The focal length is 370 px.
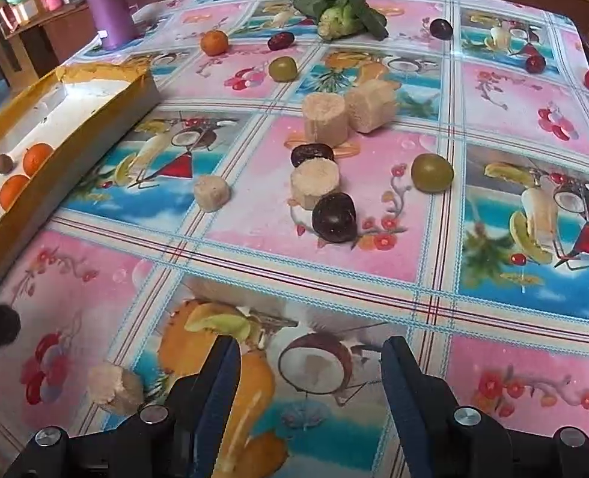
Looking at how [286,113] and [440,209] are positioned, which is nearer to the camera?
[440,209]

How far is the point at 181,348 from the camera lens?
0.563ft

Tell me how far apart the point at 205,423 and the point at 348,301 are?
112mm

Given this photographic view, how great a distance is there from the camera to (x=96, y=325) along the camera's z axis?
0.605 feet

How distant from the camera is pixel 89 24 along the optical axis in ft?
4.010

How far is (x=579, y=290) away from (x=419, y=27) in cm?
36.5

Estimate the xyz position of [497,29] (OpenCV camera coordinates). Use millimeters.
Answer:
(252, -266, 358)

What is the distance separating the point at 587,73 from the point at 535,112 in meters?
0.132

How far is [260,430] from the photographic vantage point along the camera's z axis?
143 mm

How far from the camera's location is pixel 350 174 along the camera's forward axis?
0.763 feet

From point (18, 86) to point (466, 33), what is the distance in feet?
8.419

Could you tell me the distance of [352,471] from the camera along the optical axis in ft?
0.416

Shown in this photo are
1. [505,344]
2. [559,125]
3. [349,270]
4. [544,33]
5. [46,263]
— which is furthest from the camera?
[544,33]

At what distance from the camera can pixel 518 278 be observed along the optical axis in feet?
0.560

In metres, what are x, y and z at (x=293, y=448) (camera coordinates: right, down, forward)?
(-0.001, 0.087, 0.136)

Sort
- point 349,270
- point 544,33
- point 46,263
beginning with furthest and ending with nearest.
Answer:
point 544,33 → point 46,263 → point 349,270

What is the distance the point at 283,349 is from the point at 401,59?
12.12 inches

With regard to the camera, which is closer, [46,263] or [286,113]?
[46,263]

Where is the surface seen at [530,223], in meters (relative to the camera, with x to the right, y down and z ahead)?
(0.143, -0.010, 0.191)

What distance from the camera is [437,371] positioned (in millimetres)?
149

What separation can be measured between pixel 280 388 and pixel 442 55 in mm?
356

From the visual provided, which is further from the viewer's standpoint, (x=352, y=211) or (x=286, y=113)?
(x=286, y=113)

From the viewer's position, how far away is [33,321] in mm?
190
